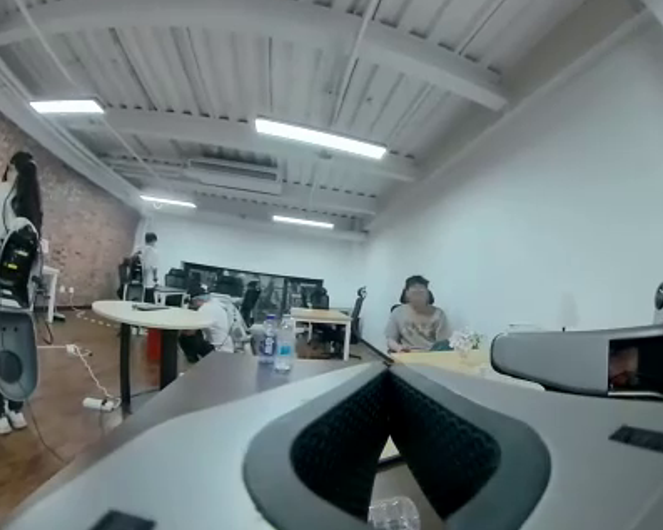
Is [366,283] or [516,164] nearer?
[516,164]

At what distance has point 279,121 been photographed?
201.4 centimetres

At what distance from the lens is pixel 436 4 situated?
112.2cm

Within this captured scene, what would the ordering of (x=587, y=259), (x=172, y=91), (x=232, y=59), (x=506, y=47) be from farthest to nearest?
(x=172, y=91) > (x=232, y=59) > (x=506, y=47) > (x=587, y=259)

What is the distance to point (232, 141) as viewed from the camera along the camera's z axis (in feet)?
9.713

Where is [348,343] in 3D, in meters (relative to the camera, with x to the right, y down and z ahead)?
(0.205, 1.076, 3.424)

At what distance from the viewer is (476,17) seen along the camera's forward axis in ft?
3.668

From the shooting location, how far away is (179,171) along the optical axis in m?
3.922

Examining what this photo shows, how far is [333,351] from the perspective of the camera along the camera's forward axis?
456.3 cm

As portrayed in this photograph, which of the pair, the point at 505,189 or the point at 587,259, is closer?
the point at 587,259

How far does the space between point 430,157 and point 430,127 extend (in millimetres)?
459

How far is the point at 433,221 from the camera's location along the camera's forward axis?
119.19 inches

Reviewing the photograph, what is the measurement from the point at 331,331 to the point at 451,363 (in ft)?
11.589

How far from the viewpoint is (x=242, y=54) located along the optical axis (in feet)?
6.192

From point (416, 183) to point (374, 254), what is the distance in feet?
6.768

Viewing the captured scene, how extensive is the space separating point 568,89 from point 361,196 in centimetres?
414.2

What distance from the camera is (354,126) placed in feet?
9.251

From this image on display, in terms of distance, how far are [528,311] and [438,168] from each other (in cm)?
201.4

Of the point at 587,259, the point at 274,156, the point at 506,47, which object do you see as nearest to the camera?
the point at 587,259

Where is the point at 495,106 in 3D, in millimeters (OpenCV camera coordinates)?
(1365, -1372, 1600)

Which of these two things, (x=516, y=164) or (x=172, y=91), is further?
(x=172, y=91)

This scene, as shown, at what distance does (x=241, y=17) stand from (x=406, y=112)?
1.900 m

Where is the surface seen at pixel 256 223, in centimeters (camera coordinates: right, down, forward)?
(-160.8, -85.9, 535.5)
